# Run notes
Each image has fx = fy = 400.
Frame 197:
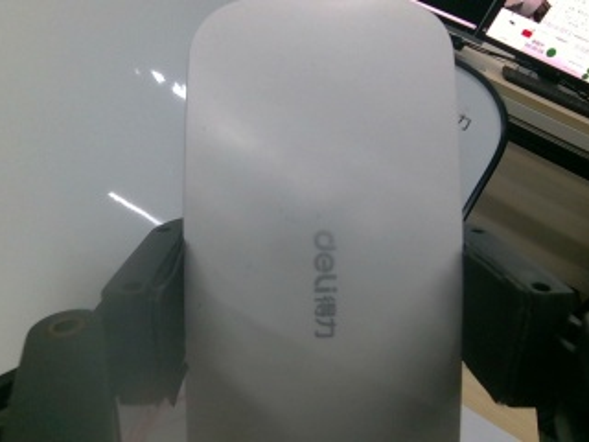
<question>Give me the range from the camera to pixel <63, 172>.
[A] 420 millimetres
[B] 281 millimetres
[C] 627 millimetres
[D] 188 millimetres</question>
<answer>D</answer>
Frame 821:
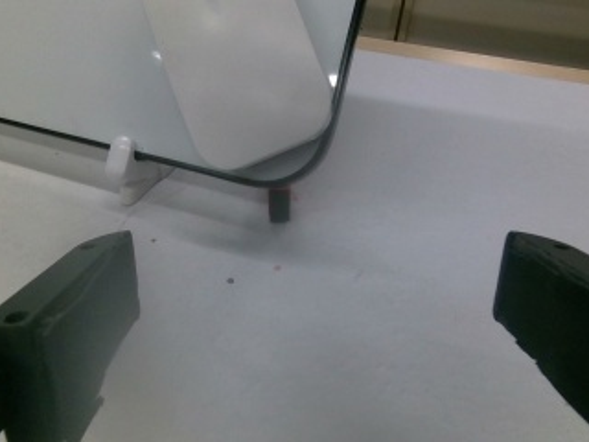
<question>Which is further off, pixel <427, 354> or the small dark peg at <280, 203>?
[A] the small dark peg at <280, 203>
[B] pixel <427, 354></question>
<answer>A</answer>
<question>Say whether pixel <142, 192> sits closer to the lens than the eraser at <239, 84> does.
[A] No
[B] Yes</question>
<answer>A</answer>
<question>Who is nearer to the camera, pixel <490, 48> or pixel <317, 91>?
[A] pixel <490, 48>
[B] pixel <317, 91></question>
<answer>B</answer>
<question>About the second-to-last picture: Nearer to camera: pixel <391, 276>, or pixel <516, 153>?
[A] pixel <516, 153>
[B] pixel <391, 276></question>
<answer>B</answer>
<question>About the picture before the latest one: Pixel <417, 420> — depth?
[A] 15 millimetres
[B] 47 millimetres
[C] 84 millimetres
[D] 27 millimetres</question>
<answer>C</answer>
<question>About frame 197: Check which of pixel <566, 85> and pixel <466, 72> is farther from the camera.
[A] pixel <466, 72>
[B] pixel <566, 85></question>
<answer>B</answer>
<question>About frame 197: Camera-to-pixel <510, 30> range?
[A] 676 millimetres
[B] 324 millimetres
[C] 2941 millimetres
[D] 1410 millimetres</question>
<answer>D</answer>
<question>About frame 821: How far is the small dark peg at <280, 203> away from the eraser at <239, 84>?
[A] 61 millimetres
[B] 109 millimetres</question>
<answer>A</answer>
